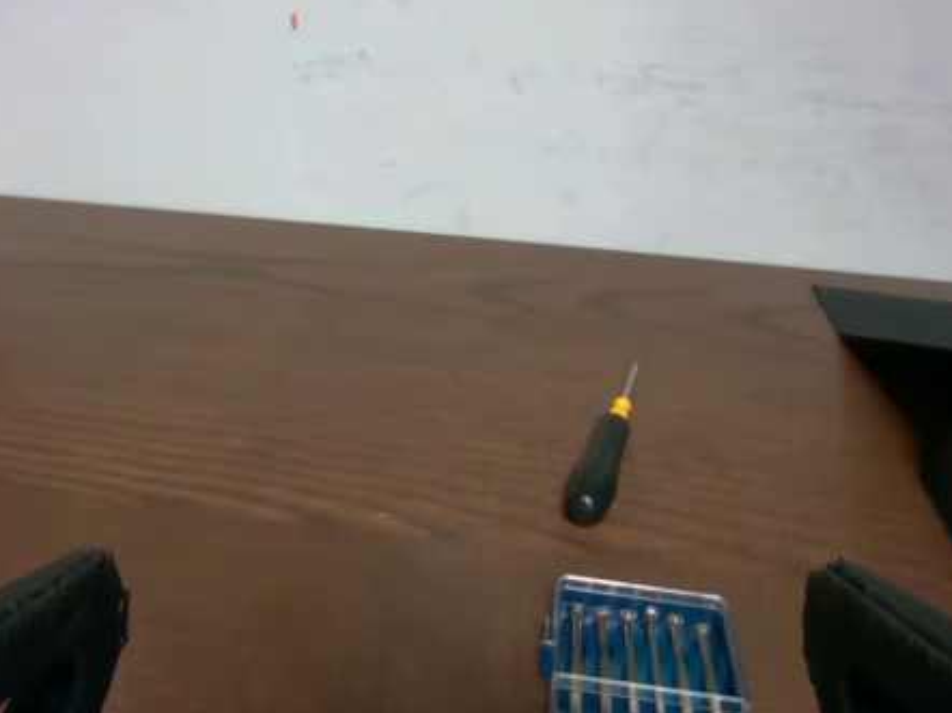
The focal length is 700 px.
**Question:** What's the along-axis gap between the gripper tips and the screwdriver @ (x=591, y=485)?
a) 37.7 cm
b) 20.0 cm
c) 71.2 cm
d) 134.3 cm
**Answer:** b

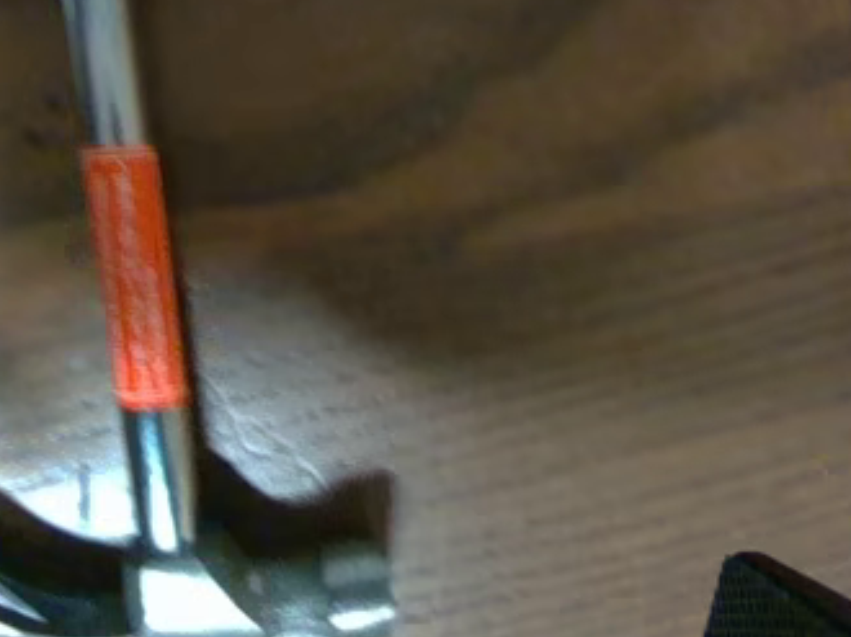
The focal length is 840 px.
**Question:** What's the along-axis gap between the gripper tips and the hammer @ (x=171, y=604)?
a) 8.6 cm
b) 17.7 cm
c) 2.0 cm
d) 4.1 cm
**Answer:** c

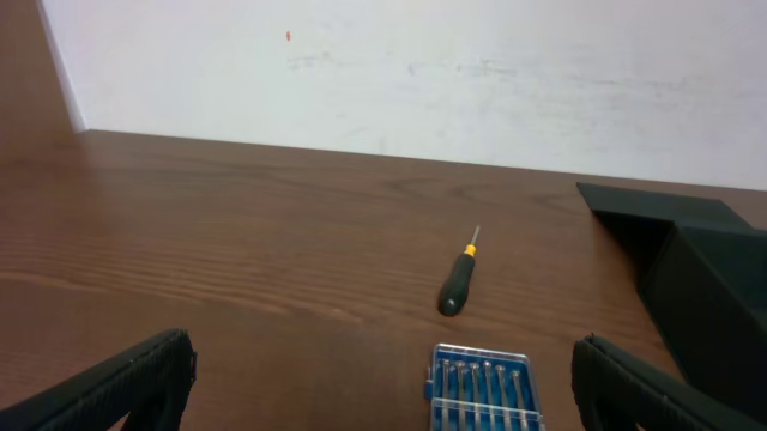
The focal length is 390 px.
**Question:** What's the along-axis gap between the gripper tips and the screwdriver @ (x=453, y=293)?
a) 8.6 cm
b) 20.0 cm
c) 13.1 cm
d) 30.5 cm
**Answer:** b

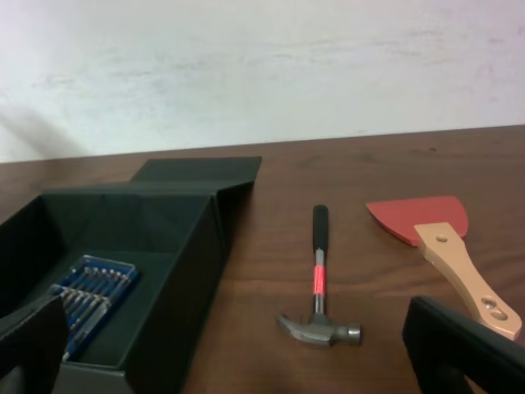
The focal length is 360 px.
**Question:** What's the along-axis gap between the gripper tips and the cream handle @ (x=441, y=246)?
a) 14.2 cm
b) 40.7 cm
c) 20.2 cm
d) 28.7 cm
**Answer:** c

